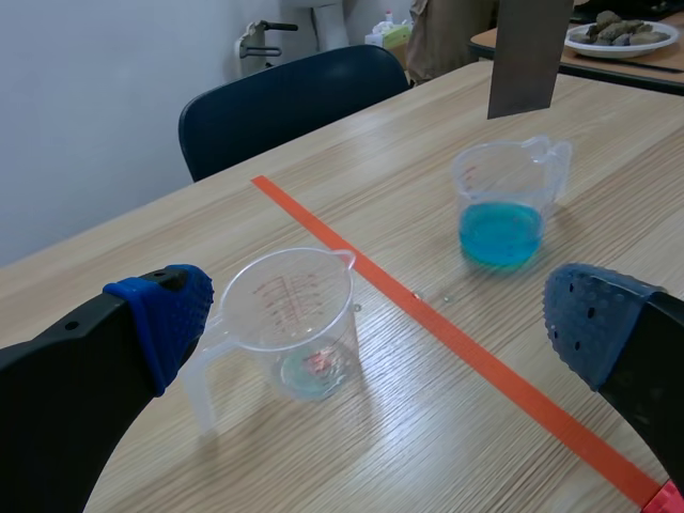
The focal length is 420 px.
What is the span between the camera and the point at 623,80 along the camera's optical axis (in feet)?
2.146

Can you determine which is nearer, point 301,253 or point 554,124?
point 301,253

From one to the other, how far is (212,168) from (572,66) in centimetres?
63.1

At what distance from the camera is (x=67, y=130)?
1362mm

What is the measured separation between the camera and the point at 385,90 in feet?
2.547

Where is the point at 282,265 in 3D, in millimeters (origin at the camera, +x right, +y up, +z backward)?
(-48, -1, -324)

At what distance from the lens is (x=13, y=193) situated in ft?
4.015

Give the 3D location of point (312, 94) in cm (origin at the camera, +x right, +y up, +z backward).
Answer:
(-5.8, 30.4, -74.6)

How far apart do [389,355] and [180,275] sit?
26.0cm

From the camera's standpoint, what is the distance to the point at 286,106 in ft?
2.409

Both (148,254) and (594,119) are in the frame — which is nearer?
(148,254)

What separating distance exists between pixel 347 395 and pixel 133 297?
0.254 metres

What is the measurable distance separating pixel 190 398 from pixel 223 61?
7.169 feet

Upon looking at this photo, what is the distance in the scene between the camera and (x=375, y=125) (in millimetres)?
664

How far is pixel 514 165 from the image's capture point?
0.398 m

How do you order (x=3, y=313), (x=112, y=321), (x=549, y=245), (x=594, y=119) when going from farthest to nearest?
1. (x=594, y=119)
2. (x=3, y=313)
3. (x=549, y=245)
4. (x=112, y=321)

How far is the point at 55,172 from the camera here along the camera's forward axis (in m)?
1.334

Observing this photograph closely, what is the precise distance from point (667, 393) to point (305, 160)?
57.6cm

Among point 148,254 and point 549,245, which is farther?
point 148,254

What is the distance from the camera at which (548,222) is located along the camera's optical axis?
1.397 feet

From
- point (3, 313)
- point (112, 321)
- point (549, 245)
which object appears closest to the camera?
point (112, 321)

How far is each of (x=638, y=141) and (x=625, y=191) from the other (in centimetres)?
11.9

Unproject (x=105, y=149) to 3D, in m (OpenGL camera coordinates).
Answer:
(-0.864, 0.418, -1.499)
